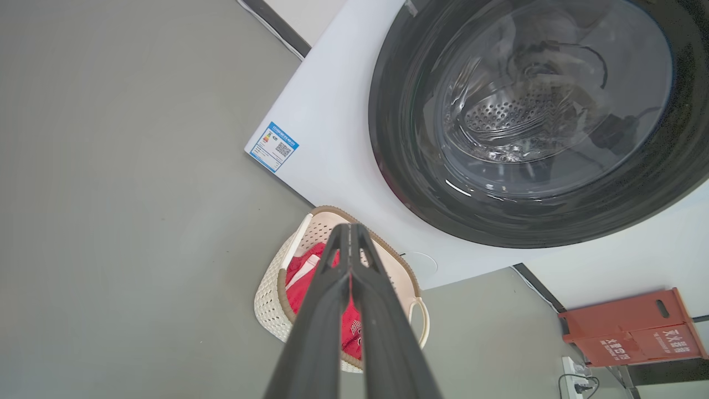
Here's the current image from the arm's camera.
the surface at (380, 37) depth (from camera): 387 millimeters
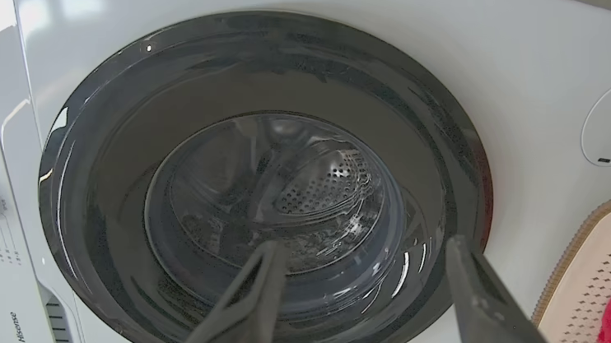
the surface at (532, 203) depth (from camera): 503 millimeters
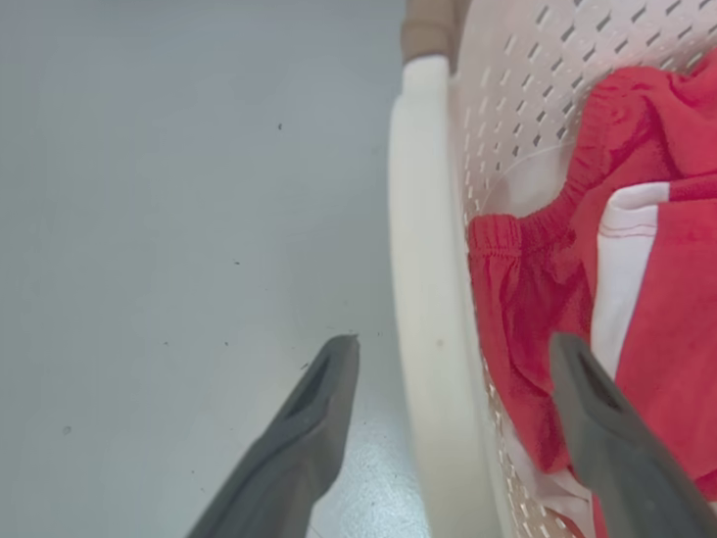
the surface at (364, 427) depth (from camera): 237 millimeters
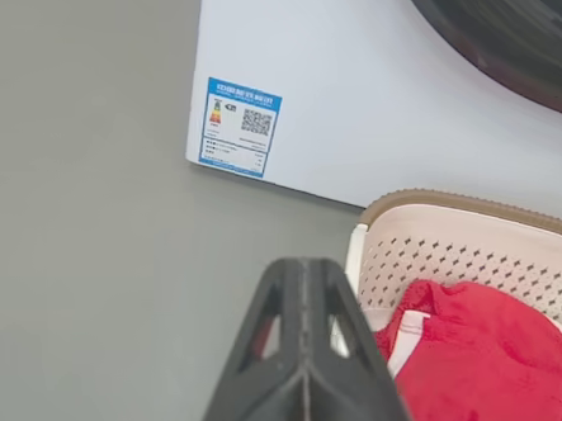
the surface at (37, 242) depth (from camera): 604 millimeters
